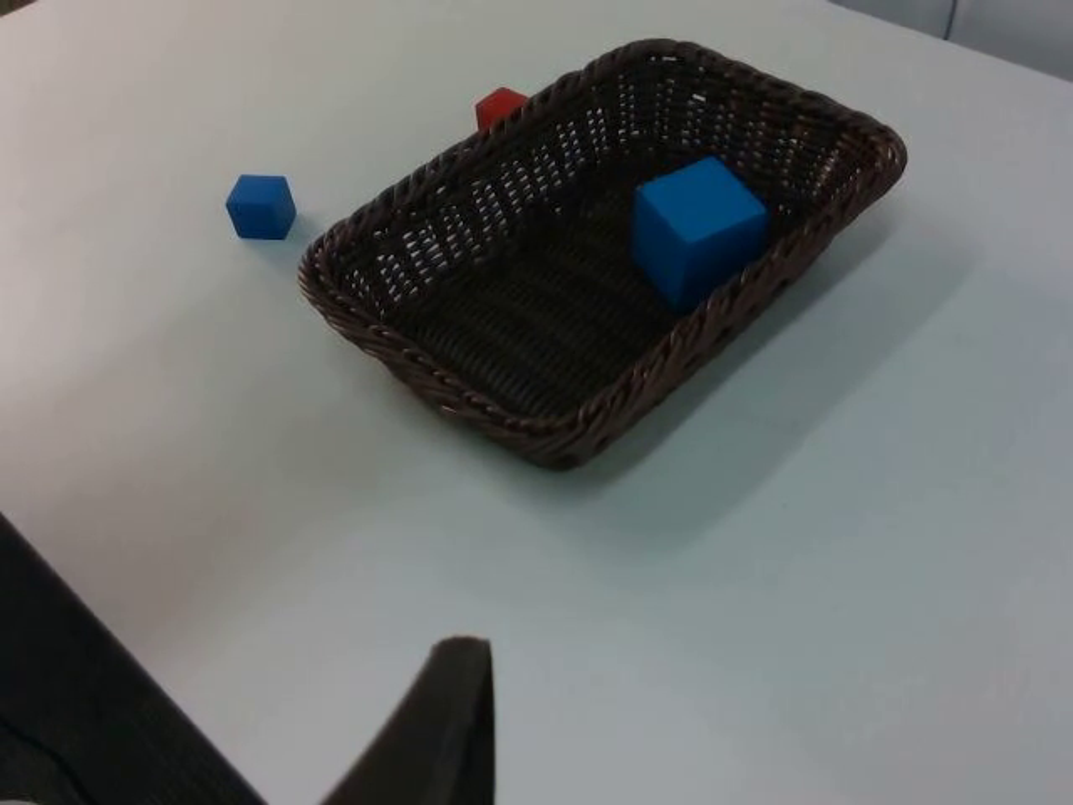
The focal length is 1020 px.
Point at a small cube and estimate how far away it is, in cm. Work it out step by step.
Position in the image: (698, 218)
Opposite edges: (642, 267), (743, 187)
Size in pixels = √((743 - 642)² + (267 - 187)²) = 129 px
Real size ≈ 6.8 cm
Depth = focal length · real size / size in pixels = 1020 · 6.8 / 129 = 53.8 cm
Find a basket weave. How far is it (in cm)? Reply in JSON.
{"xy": [487, 277], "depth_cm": 57.9}
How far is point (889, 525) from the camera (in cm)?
46.4
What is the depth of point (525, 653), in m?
0.432
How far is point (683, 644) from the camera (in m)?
0.430
